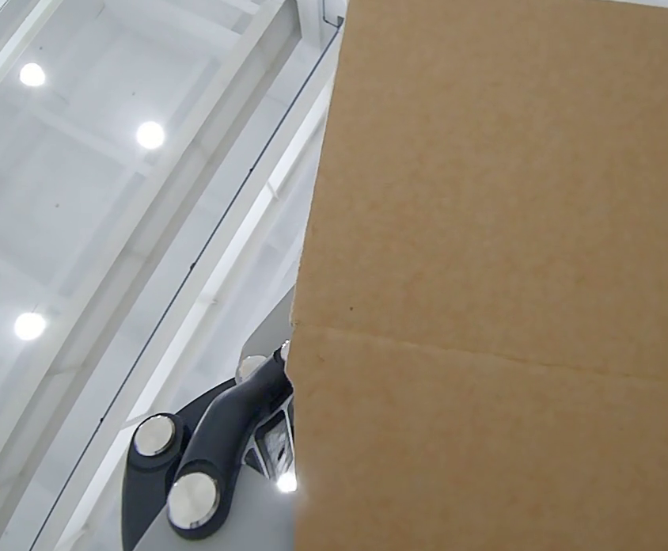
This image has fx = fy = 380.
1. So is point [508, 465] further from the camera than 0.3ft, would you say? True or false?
false
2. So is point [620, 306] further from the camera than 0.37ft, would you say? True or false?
false
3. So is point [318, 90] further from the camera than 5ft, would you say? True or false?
true
